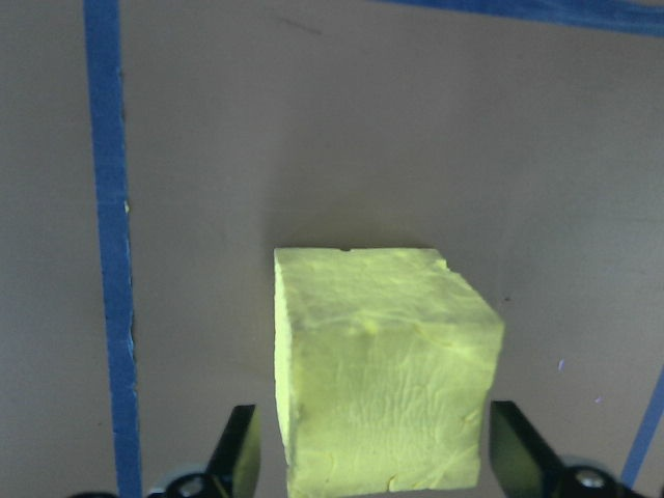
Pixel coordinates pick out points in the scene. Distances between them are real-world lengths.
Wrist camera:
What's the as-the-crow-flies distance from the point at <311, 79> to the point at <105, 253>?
9.4 cm.

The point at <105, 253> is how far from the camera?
17.0 cm.

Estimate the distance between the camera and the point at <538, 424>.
22.7 cm.

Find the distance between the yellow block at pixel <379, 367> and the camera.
12.9 cm.

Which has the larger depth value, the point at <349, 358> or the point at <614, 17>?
The point at <614, 17>.

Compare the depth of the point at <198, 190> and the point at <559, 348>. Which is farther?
The point at <559, 348>.

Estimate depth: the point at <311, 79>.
15.9 cm.

